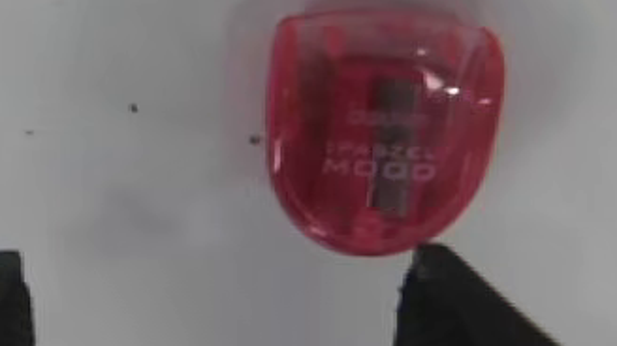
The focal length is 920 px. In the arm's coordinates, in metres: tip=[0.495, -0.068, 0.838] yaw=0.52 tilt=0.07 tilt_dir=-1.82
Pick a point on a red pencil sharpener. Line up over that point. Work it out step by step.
Red pencil sharpener: pixel (384, 96)
Where the gripper would land: (218, 96)
Error right in the picture ≈ 0.027 m
Error up in the picture ≈ 0.009 m
Picture right, in the arm's axes = (cos(yaw), sin(yaw)) = (cos(0.52), sin(0.52)) = (0.868, 0.497)
Picture up, in the arm's axes = (-sin(yaw), cos(yaw)) = (-0.497, 0.868)
Move = error right × picture right + error up × picture up = 0.027 × (0.868, 0.497) + 0.009 × (-0.497, 0.868) = (0.019, 0.021) m
Goal = tip + move = (0.495, -0.068) + (0.019, 0.021) = (0.514, -0.047) m
Distance to move = √(0.019² + 0.021²) = 0.028 m
Lined up before moving (within 0.02 m)? 0.028 ≥ 0.02, so no
